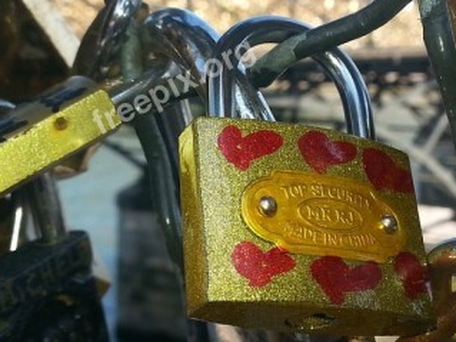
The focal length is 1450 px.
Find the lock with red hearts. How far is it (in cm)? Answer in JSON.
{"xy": [298, 215], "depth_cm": 26.8}
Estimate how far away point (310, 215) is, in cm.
26.9
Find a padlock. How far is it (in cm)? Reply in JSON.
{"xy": [10, 336], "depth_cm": 30.9}
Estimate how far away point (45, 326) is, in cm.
31.9
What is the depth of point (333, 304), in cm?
26.2
